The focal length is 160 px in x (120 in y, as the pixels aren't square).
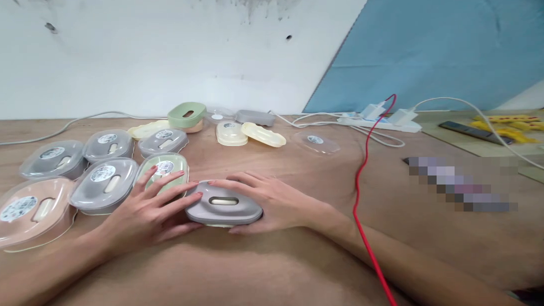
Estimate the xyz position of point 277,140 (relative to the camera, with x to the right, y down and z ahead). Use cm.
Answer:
(1.4, -4.7, 47.1)

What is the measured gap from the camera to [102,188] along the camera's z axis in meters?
0.224

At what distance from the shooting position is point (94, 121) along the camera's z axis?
373 mm

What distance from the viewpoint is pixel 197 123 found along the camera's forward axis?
41.3cm

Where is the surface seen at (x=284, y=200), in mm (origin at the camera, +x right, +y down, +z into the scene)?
(16, 93, 260)

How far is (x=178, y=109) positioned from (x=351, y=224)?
498mm

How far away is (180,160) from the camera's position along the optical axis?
0.967 feet

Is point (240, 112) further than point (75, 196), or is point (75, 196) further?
point (240, 112)

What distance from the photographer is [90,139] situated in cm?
26.6

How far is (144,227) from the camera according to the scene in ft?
0.570

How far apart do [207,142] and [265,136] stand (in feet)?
0.544

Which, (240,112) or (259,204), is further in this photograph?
(240,112)

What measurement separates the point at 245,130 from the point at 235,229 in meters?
0.299

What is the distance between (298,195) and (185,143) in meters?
0.310

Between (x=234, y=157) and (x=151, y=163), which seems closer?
(x=151, y=163)

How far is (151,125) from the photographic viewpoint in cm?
41.5

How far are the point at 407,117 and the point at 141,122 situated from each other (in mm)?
883

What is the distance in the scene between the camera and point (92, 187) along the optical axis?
213mm

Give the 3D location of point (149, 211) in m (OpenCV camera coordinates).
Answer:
(-0.159, 0.106, 0.180)

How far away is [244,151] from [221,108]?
0.239m

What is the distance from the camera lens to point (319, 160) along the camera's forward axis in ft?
1.529
